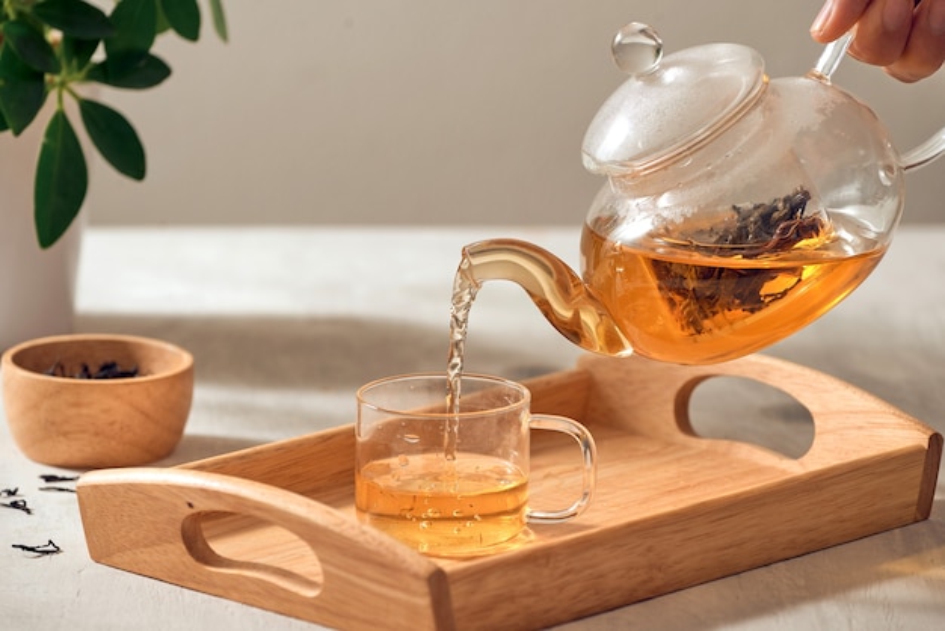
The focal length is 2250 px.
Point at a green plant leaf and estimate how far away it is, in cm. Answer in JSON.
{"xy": [59, 180], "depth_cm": 117.5}
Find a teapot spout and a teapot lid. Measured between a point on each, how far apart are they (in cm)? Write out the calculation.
Teapot spout: at (547, 292), depth: about 100.0 cm
Teapot lid: at (667, 100), depth: about 96.0 cm
Difference in the image plane: about 9.6 cm
Depth difference = 100.0 - 96.0 = 4.0 cm
Distance = sqrt(difference in the image plane^2 + depth difference^2) = sqrt(9.6^2 + 4.0^2) = 10.4 cm
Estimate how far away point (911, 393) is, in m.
1.282
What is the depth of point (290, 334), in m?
1.413
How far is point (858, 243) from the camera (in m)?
0.986
